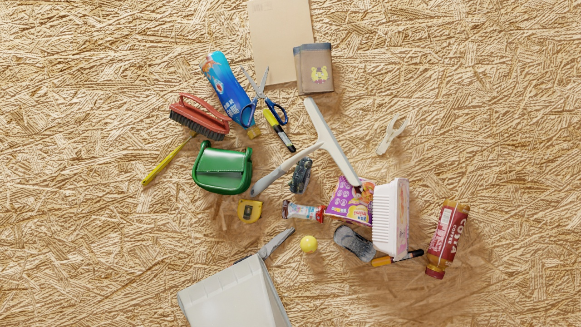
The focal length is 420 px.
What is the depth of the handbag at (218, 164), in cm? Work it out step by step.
Edges: (192, 168), (252, 168)
Physical span parallel to the image plane ~ 13.9 cm
Apparent span = 252 - 192 = 60 px
Depth = focal length * physical span / apparent span = 420 * 13.9 / 60 = 97.3 cm
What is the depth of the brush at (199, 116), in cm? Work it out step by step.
Edges: (171, 104), (227, 133)
Physical span parallel to the image plane ~ 14.6 cm
Apparent span = sqrt((227 - 171)**2 + (133 - 104)**2) = 63 px
Depth = focal length * physical span / apparent span = 420 * 14.6 / 63 = 97.3 cm
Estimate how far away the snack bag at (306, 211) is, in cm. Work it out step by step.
Edges: (281, 209), (323, 215)
Physical span parallel to the image plane ~ 9.8 cm
Apparent span = sqrt((323 - 281)**2 + (215 - 209)**2) = 42 px
Depth = focal length * physical span / apparent span = 420 * 9.8 / 42 = 98.0 cm
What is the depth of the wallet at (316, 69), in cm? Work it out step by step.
Edges: (311, 43), (314, 94)
Physical span parallel to the image plane ~ 11.8 cm
Apparent span = sqrt((314 - 311)**2 + (94 - 43)**2) = 51 px
Depth = focal length * physical span / apparent span = 420 * 11.8 / 51 = 97.2 cm
